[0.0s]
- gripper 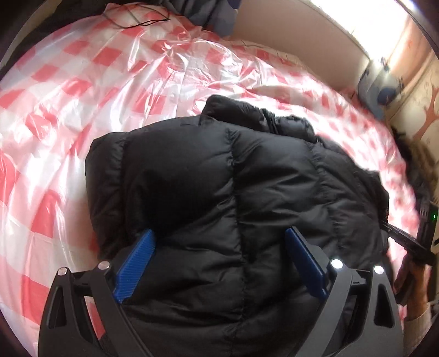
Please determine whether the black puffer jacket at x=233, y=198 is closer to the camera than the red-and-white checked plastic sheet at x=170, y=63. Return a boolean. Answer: true
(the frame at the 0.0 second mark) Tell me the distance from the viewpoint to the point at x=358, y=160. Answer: 40.0 centimetres
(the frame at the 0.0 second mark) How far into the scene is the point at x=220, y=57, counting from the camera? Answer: 37.0 centimetres
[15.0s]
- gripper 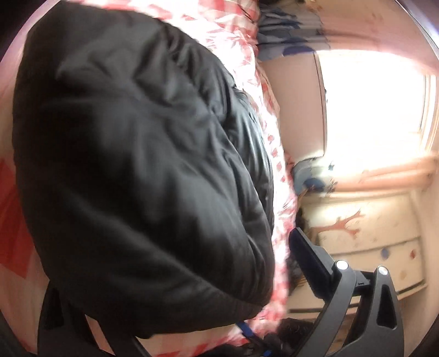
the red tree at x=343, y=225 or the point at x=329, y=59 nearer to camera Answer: the point at x=329, y=59
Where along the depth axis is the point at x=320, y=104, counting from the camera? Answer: 93.8 centimetres
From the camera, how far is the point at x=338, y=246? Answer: 128.1 centimetres
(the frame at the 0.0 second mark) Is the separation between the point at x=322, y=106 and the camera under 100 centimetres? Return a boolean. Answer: true
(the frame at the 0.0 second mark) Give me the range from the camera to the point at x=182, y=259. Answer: 10.7 centimetres
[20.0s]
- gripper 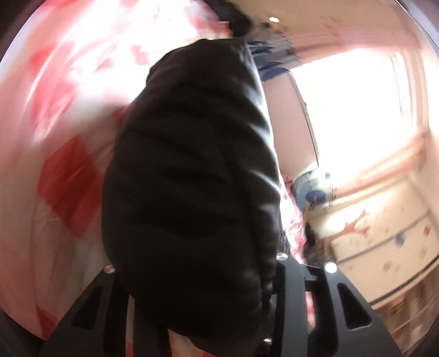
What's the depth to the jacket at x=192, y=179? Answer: 5.6 centimetres
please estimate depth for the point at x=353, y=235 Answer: 127.6 centimetres
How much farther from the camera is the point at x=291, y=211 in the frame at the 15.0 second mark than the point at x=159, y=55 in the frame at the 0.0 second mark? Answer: 81.2 centimetres
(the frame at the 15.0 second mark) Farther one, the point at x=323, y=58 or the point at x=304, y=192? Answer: the point at x=304, y=192
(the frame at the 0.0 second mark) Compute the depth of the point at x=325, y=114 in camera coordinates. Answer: 46.5 centimetres
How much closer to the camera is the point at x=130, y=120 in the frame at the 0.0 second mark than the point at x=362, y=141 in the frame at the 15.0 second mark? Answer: 79.6 centimetres
